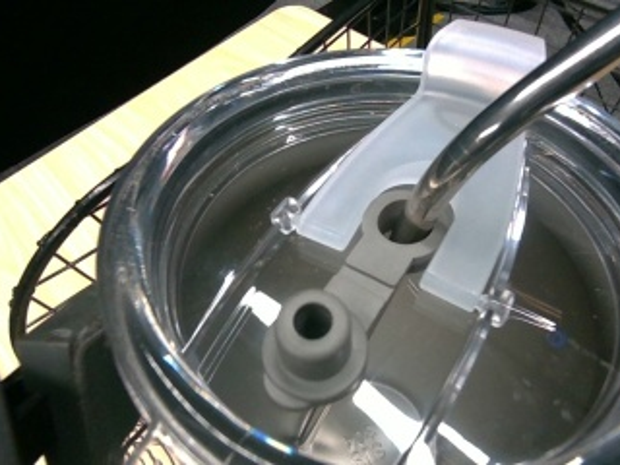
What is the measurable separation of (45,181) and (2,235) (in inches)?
1.97

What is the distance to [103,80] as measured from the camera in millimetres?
999

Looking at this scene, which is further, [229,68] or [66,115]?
[66,115]

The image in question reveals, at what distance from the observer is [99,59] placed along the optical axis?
96.0cm

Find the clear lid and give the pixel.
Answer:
(227, 194)

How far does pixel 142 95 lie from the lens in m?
0.383

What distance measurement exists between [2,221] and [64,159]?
0.064 m

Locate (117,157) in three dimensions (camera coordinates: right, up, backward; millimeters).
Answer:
(-151, 59, -345)

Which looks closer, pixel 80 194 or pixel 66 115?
pixel 80 194

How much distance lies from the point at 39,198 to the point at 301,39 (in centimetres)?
25.6

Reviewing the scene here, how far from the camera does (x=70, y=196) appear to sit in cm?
33.2

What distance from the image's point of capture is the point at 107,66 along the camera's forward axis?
0.979 m

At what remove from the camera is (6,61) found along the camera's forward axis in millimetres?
920

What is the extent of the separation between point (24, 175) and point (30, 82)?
2.538ft

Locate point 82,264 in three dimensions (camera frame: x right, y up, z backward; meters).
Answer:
(-0.152, -0.022, -0.297)

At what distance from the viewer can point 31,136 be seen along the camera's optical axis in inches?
41.74

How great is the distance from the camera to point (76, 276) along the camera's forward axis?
0.292m
